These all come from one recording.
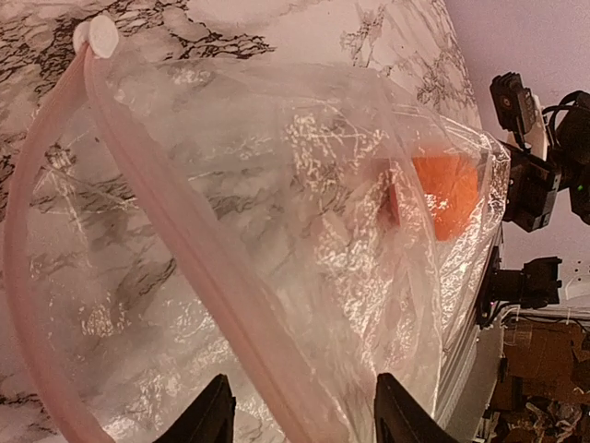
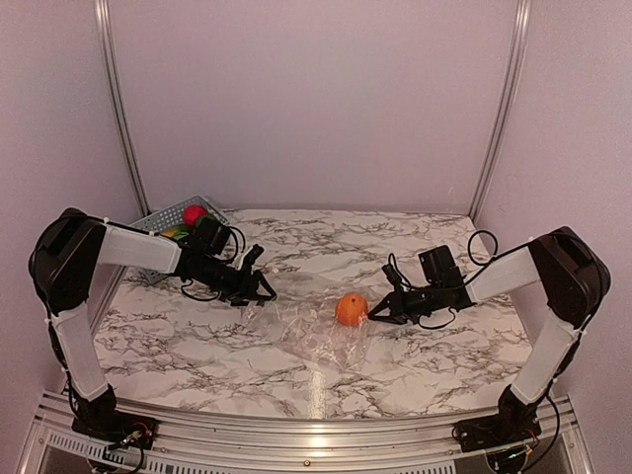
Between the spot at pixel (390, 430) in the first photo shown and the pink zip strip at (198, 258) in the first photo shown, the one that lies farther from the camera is the pink zip strip at (198, 258) in the first photo shown.
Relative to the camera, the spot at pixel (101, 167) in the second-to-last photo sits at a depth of 10 cm.
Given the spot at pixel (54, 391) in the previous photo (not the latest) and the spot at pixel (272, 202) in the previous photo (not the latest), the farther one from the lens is the spot at pixel (272, 202) in the previous photo (not the latest).
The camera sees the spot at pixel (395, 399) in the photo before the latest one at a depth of 7 cm.
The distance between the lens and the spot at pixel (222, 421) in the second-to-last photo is 8 cm.
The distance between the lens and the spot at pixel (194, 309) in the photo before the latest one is 12 cm.
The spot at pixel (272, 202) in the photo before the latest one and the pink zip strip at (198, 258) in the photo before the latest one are 5 cm apart.
